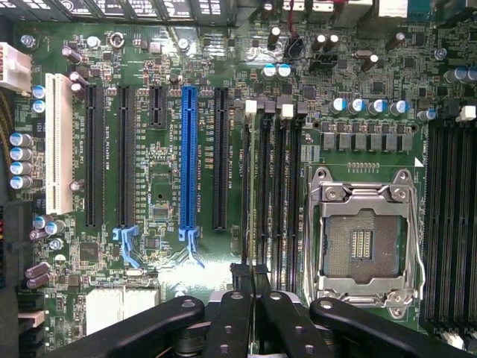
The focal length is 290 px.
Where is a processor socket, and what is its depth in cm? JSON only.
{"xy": [363, 261], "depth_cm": 19.7}
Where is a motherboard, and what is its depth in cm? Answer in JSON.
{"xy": [191, 154], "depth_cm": 18.8}
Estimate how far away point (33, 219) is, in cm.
18.8
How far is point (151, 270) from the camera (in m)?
0.196
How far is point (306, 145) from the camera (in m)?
0.196
